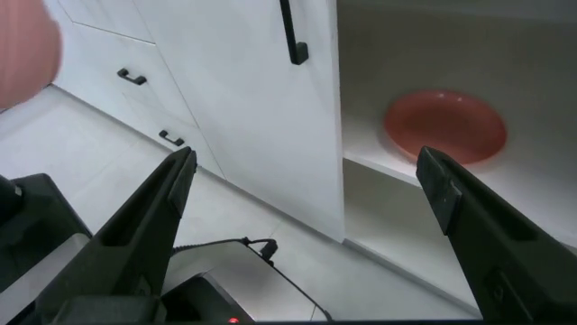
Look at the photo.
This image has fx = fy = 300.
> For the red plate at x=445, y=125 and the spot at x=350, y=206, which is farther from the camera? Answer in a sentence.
The spot at x=350, y=206 is more distant.
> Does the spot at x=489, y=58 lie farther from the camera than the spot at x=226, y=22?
yes
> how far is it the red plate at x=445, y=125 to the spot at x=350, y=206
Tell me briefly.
Around 32.4 cm.
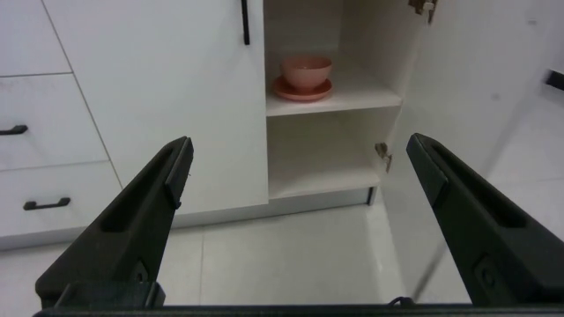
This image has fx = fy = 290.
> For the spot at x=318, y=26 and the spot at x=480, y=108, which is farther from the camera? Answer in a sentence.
The spot at x=318, y=26 is more distant.
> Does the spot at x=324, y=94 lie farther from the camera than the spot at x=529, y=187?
yes
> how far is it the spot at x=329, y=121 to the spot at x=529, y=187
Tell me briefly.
Around 72.2 cm.
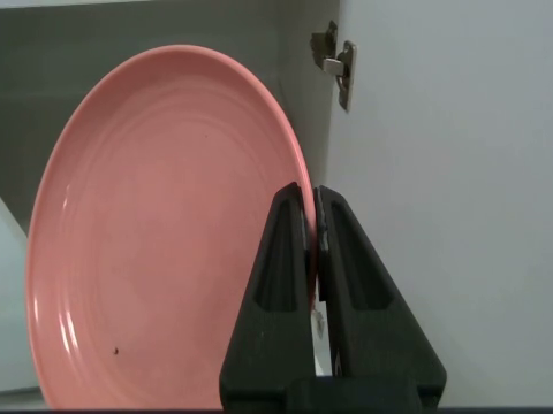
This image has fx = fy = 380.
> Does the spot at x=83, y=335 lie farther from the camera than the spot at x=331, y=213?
yes
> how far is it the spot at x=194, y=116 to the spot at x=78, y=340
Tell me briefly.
Around 11.8 cm.
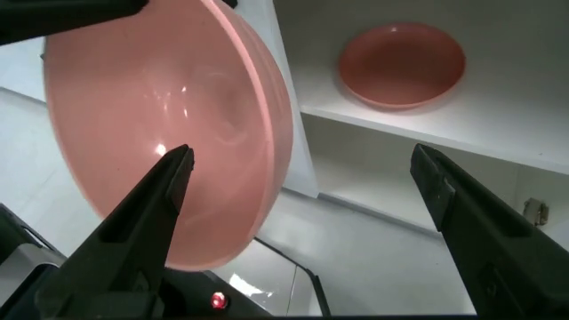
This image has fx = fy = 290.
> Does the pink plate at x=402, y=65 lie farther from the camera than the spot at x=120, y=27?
yes
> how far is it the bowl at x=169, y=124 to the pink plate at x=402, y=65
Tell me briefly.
Around 36.6 cm.
